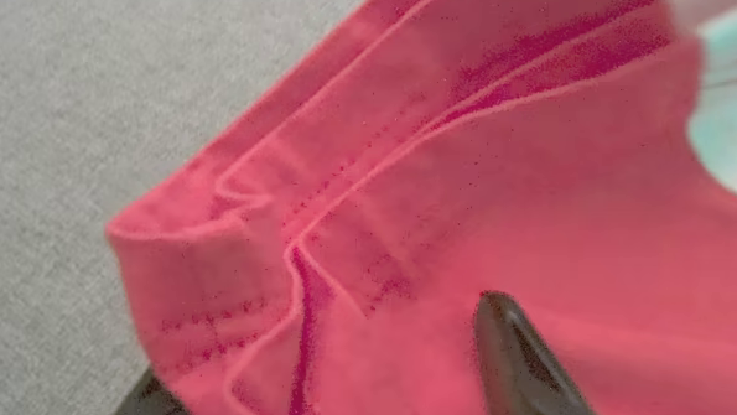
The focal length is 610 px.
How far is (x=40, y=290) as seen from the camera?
0.139 metres

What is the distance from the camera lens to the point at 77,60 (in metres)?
0.193

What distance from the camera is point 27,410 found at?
123mm

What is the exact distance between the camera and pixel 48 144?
168 mm

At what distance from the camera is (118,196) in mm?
157

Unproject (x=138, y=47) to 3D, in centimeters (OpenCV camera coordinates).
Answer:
(-7.4, -5.2, 19.8)

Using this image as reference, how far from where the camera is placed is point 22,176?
6.33 inches

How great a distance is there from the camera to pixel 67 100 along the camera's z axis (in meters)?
0.180

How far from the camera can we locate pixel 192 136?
0.562 ft

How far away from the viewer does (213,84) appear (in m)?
0.187
